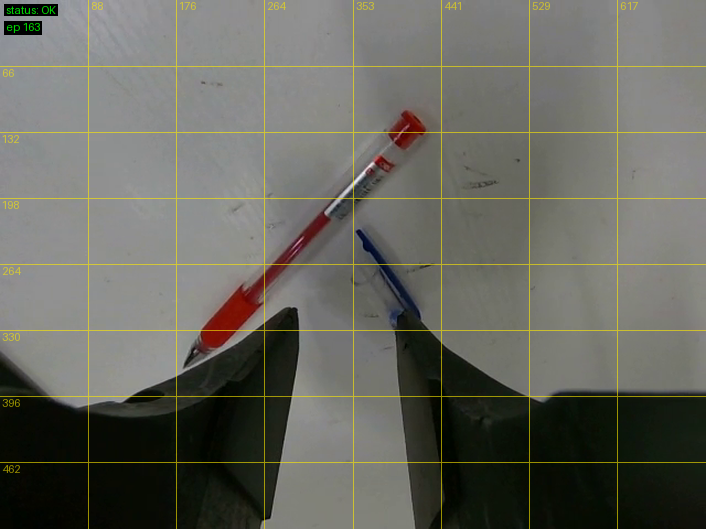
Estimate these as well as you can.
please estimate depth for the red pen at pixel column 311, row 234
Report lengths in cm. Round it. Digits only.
14
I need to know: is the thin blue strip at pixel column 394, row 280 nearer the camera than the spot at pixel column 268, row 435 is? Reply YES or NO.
NO
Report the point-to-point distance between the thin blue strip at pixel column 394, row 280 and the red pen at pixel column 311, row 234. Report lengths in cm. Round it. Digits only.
4
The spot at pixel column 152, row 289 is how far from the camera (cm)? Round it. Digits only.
16
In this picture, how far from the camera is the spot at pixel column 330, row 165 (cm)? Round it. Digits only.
13
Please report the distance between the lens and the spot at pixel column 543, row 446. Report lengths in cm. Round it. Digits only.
4
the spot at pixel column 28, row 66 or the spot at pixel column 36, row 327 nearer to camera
spot at pixel column 28, row 66
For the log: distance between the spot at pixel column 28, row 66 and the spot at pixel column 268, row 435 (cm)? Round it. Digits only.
12
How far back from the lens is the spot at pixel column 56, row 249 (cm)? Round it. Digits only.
15
